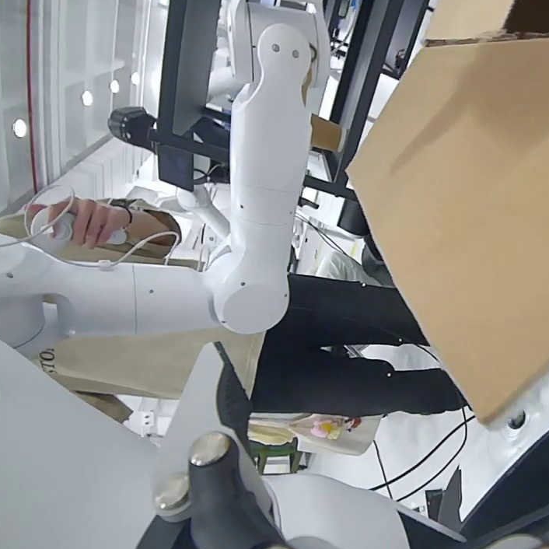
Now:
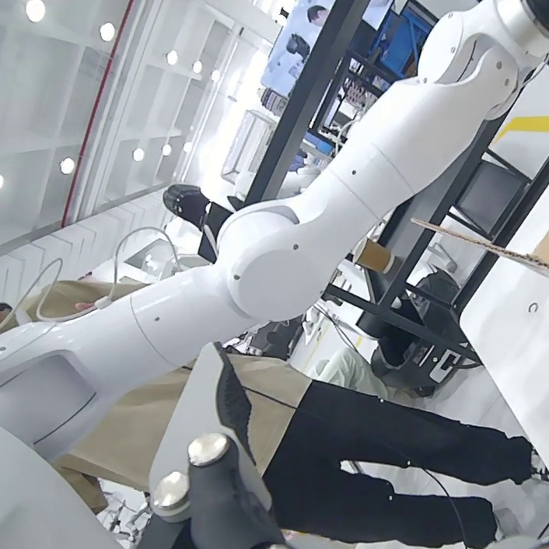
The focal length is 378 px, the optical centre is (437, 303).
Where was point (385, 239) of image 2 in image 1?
[336, 115]
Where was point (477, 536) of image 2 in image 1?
hidden
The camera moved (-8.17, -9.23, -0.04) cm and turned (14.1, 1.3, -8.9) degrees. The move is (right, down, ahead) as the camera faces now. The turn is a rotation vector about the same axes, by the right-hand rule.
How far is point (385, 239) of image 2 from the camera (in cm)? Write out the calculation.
In image 1: (336, 115)
Lens distortion: small
With the camera's turn undone = (336, 115) rotated by (-14.1, -1.3, 8.9) degrees = (357, 207)
Parallax in y = 207 − 239 = -32 px
Pixels from centre = 207 − 303 = -96 px
Depth = (focal length × move down − pixels from centre × move ahead) / parallax = (378 × (-9.23) − (-96) × (-0.04)) / (-32) = (-3488.94 − 3.84) / (-32) = -3492.78 / (-32) = 109.1 cm
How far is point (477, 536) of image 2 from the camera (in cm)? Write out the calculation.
In image 1: hidden, so can't triangulate
Estimated depth ≈ 117.5 cm
